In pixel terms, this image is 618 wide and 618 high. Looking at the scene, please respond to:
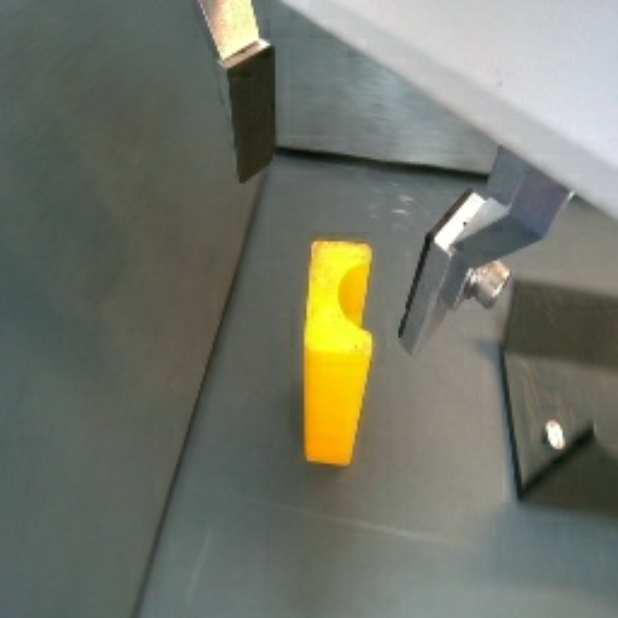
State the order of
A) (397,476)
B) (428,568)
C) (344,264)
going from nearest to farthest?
(344,264)
(428,568)
(397,476)

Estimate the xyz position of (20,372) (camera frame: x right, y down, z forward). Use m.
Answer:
(-0.135, 0.022, 0.180)

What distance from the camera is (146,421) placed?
221mm

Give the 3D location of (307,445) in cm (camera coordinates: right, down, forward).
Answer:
(0.4, 6.0, 22.5)

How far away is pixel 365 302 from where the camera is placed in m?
0.29

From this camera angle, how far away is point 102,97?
0.801 ft

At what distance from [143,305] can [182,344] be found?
3.1 centimetres

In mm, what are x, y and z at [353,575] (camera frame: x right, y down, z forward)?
(29, 111, 210)

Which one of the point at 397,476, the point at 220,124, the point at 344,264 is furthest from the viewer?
the point at 220,124

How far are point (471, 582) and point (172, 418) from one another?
188 millimetres

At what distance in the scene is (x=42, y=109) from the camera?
0.21 meters

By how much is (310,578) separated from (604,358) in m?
0.23

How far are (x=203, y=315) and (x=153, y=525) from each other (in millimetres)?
106

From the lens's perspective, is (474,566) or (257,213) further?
(257,213)

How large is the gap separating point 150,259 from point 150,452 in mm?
92

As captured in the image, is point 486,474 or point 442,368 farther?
point 442,368

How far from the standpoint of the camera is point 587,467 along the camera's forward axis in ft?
0.60

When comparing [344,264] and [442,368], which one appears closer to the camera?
[344,264]

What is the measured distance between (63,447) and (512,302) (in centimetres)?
28.0

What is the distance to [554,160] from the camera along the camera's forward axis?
61 millimetres

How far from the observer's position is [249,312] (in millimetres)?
292

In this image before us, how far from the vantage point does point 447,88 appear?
6.8 cm

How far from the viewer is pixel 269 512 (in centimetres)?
22.5
